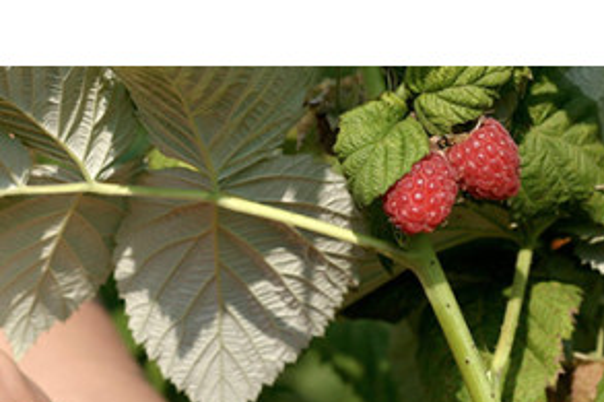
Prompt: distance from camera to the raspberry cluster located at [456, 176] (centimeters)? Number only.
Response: 48.5

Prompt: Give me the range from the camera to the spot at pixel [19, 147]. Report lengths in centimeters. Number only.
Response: 50.7

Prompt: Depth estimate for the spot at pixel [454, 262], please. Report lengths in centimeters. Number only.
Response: 55.2

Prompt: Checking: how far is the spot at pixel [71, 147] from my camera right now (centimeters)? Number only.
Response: 50.7

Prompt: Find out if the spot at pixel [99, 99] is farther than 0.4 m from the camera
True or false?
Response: true

